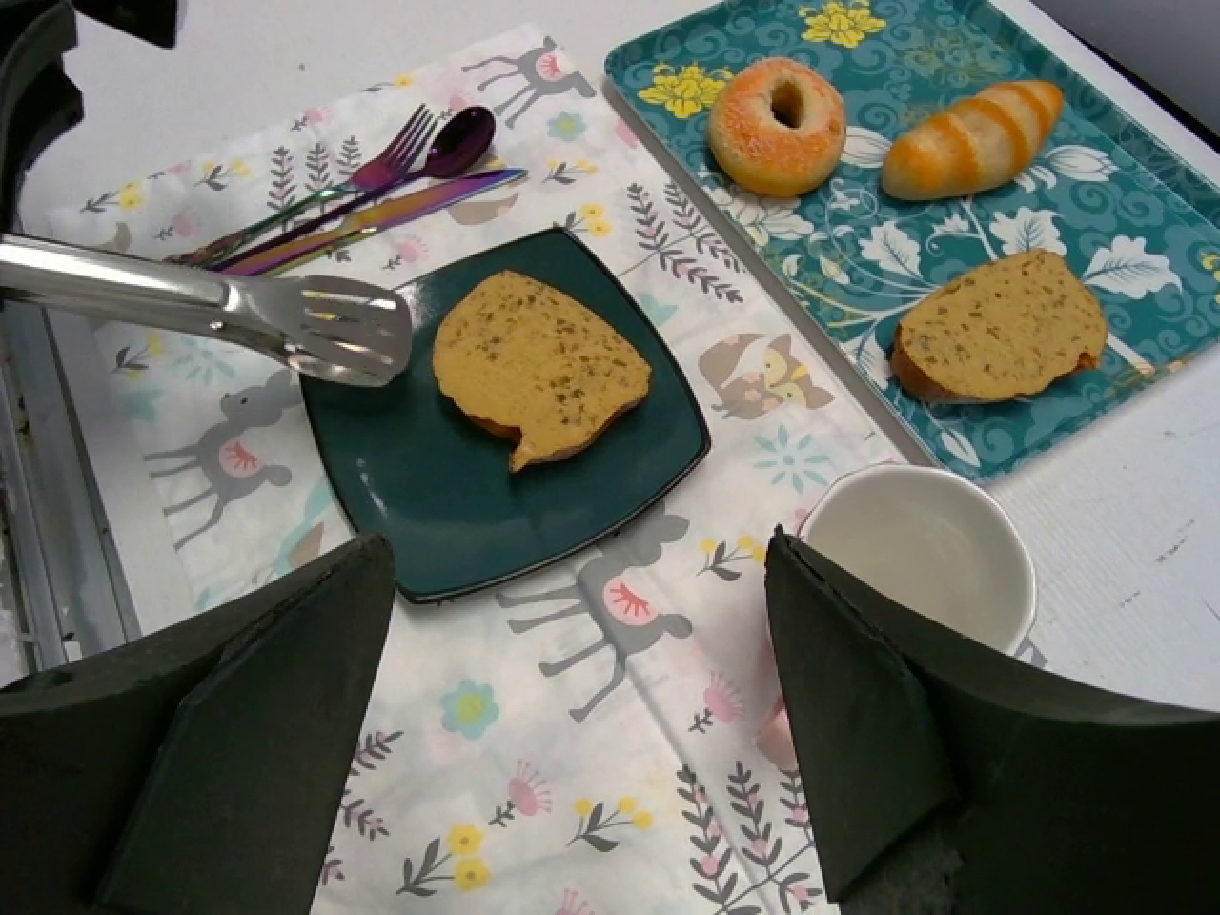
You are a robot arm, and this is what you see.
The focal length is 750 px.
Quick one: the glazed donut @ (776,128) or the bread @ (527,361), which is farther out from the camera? the glazed donut
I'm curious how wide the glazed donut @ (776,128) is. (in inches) 3.4 inches
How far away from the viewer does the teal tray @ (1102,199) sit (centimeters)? 46.1 centimeters
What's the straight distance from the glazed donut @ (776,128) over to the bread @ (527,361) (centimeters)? 21.3 centimeters
